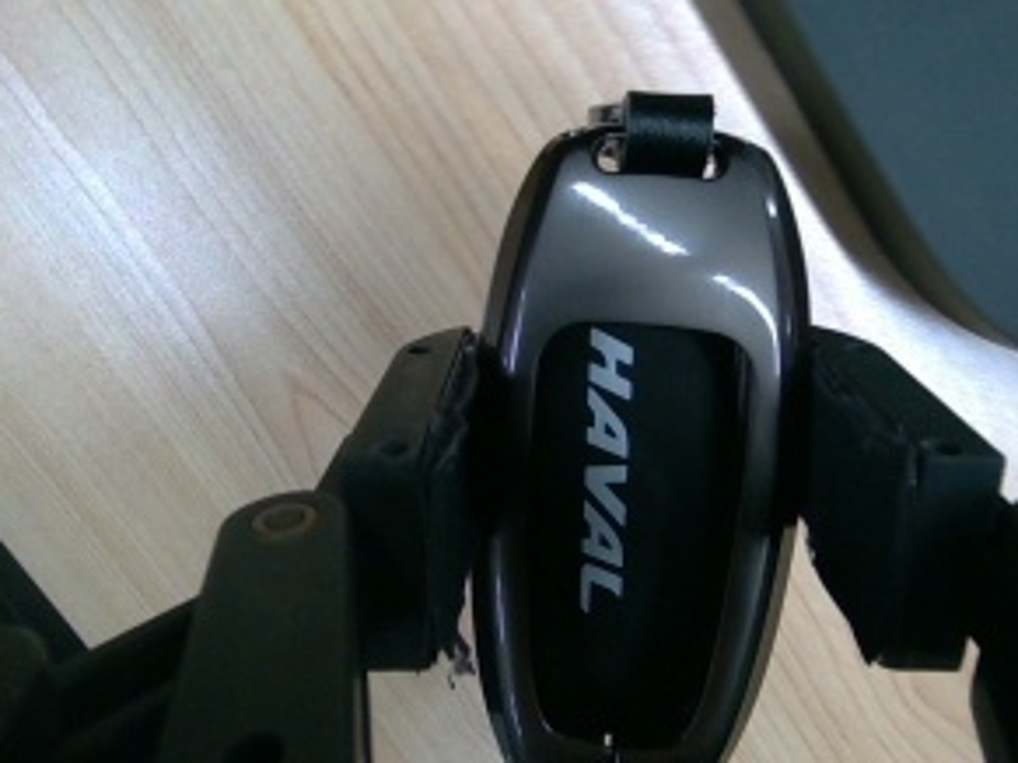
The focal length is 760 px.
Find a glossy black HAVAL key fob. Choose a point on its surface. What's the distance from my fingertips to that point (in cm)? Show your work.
Where the fingertips would meet: at (625, 386), depth ≈ 11.2 cm
Glossy black HAVAL key fob: at (645, 316), depth ≈ 8.6 cm
Forward = object depth - fingertip depth = 8.6 - 11.2 = -2.6 cm
Right of the fingertips ≈ 0.0 cm
Down from the fingertips ≈ -0.9 cm
Distance = √(forward² + right² + down²) = √((-2.6)² + 0.0² + (-0.9)²) = 2.8 cm
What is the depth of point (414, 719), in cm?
22.3
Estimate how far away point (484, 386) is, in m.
0.092
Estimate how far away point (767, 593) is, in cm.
9.0
